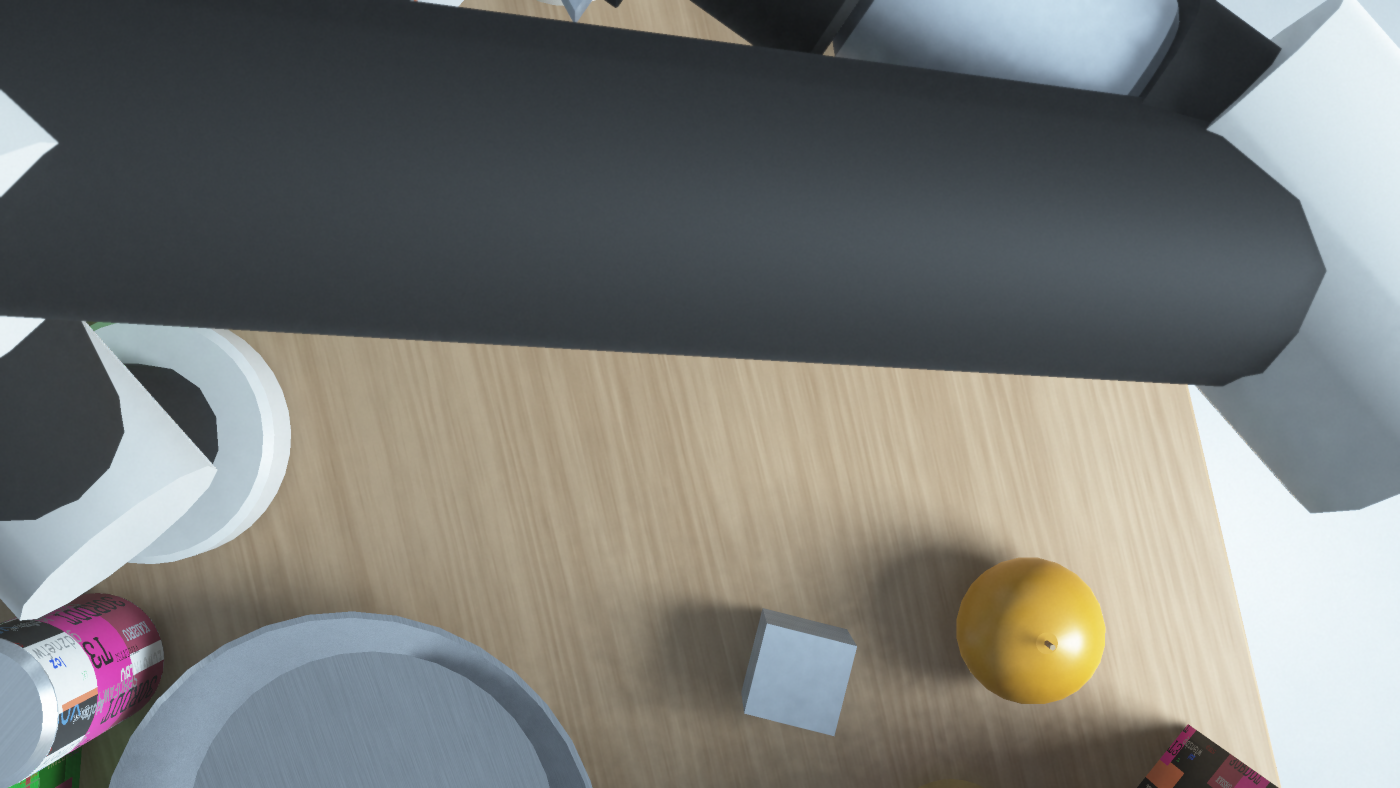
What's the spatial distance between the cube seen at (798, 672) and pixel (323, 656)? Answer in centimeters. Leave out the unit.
23.7
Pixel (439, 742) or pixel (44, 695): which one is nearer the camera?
pixel (44, 695)
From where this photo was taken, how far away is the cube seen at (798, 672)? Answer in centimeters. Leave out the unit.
64.4
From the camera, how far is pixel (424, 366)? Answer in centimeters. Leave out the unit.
68.6
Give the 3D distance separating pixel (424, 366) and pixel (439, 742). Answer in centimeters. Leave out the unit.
18.9
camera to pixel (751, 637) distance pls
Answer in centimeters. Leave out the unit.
68.8
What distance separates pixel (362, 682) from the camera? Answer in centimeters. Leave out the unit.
68.4
